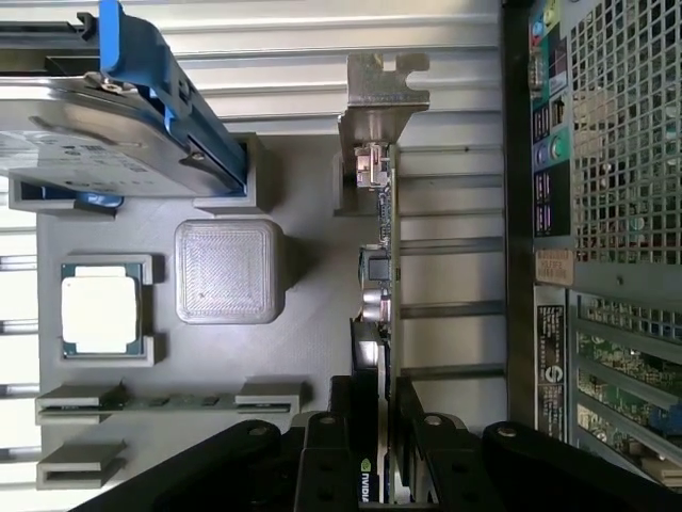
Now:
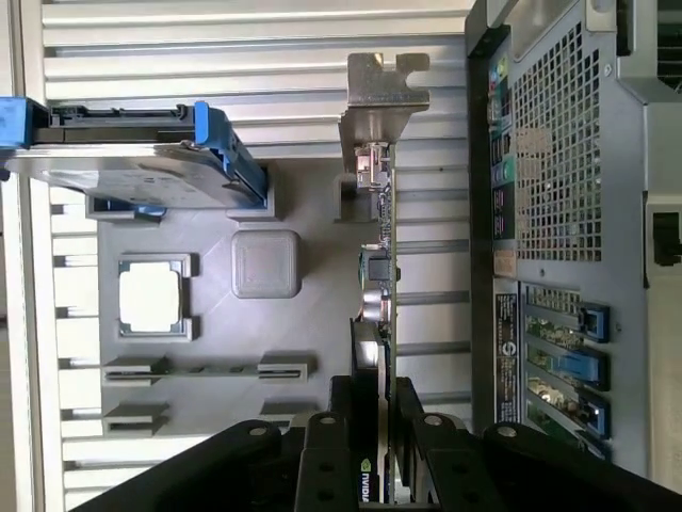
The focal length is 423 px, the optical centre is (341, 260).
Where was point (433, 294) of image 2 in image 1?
[455, 305]
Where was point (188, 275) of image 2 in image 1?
[149, 282]
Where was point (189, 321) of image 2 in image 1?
[150, 340]
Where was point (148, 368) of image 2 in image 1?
[97, 401]
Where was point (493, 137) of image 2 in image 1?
[536, 105]
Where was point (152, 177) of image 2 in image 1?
[72, 145]
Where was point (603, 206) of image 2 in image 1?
out of view
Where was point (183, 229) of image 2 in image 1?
[144, 224]
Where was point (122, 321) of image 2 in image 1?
[65, 340]
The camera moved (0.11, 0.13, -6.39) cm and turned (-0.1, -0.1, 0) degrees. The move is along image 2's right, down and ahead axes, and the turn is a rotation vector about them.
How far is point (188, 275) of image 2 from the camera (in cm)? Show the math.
Same point in image 1: (149, 282)
Lens distortion: small
Corrected for the turn = (149, 282) rotated by (0.1, 0.1, 0) degrees = (150, 281)
Disparity in x = 150 - 188 = -38 px
Pixels from centre = 150 - 341 = -191 px
Depth = (focal length * move right - pixels from centre * move ahead) / disparity = (423 * 0.11 - (-191) * (-6.39)) / (-38) = (46.53 - 1220.49) / (-38) = -1173.96 / (-38) = 30.9 cm
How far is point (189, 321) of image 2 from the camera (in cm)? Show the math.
Same point in image 1: (150, 340)
Lens distortion: small
Corrected for the turn = (150, 340) rotated by (0.1, 0.1, 0) degrees = (151, 339)
Disparity in x = 151 - 189 = -38 px
Pixels from centre = 151 - 341 = -190 px
Depth = (focal length * move right - pixels from centre * move ahead) / disparity = (423 * 0.11 - (-190) * (-6.39)) / (-38) = (46.53 - 1214.1) / (-38) = -1167.57 / (-38) = 30.7 cm
